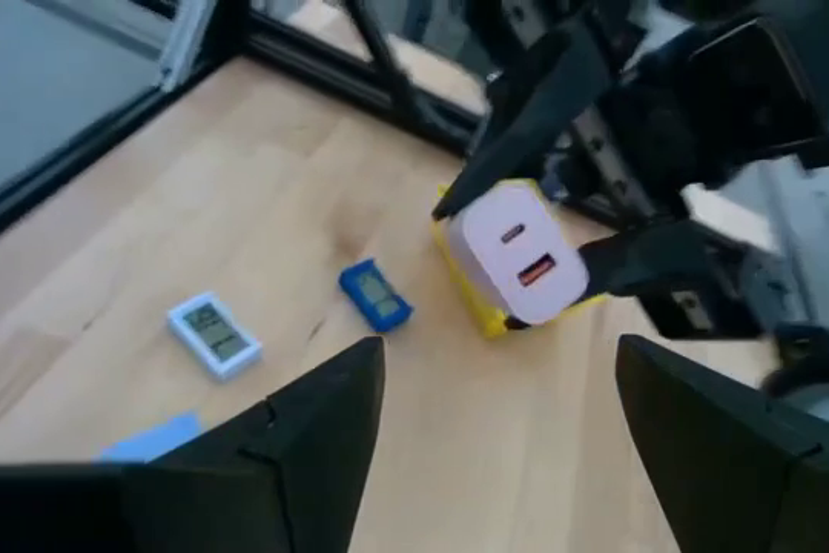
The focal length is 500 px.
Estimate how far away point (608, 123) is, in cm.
21.6
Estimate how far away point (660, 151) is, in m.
0.213
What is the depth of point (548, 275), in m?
0.162
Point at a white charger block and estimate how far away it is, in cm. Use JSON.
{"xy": [518, 260], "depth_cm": 16.1}
